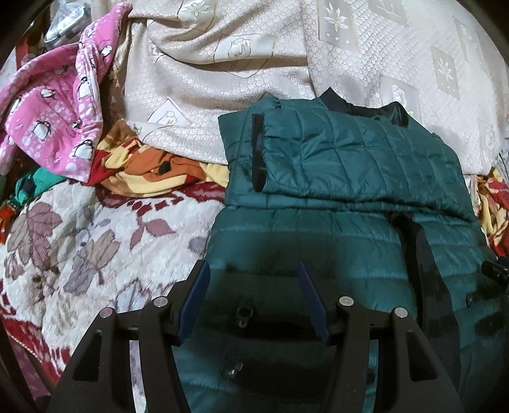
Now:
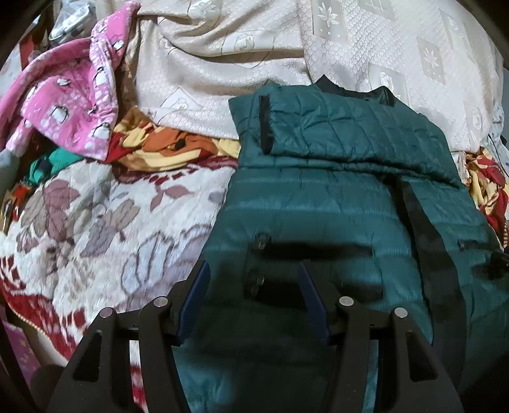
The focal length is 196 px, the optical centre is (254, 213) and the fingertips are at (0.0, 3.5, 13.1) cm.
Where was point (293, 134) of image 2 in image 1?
[291, 166]
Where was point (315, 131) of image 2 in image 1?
[318, 163]
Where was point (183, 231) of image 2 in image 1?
[160, 285]
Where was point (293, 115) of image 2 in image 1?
[292, 141]
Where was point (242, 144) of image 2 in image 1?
[230, 175]
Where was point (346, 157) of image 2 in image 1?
[354, 197]
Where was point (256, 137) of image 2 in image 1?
[247, 167]
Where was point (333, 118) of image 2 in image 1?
[340, 144]
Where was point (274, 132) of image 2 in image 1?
[267, 165]
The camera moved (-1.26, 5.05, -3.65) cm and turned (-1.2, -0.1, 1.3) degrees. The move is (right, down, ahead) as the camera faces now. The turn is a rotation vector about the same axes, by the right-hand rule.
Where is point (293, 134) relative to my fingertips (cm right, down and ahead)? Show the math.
Match in image 1: (291, 166)
Lens distortion: too large to triangulate
Estimated depth ~ 24.6 cm
Right of the camera ~ 5.2 cm
Down from the camera ~ -10.7 cm
From the fingertips = (right, down, depth) - fingertips = (5.2, -10.7, 24.6) - (0.0, 3.5, 13.1) = (5.2, -14.2, 11.5) cm
Between the fingers? no
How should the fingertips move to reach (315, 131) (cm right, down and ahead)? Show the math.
Match in image 1: (318, 163)
Lens distortion: too large to triangulate
Estimated depth ~ 24.9 cm
Right of the camera ~ 8.5 cm
Down from the camera ~ -11.5 cm
From the fingertips = (right, down, depth) - fingertips = (8.5, -11.5, 24.9) - (0.0, 3.5, 13.1) = (8.5, -15.0, 11.8) cm
Between the fingers? no
